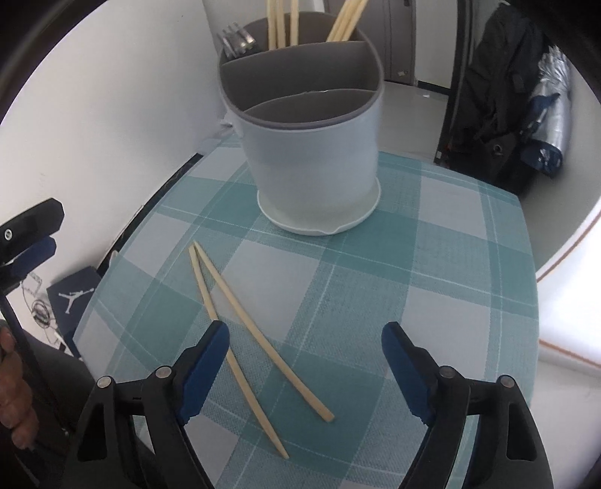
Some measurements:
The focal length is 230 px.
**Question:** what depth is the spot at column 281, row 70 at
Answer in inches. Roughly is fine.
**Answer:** The camera is 5 in from the spot at column 281, row 70.

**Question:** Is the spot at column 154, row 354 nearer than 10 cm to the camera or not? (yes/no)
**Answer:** no

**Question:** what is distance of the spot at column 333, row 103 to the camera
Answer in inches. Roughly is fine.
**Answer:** That's 5 in.

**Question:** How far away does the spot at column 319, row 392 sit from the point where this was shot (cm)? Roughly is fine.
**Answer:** I'd say 13 cm.

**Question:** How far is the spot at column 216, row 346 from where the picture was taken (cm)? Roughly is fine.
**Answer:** 9 cm or so.

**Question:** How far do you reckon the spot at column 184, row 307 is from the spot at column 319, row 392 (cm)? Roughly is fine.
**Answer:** That's roughly 13 cm.

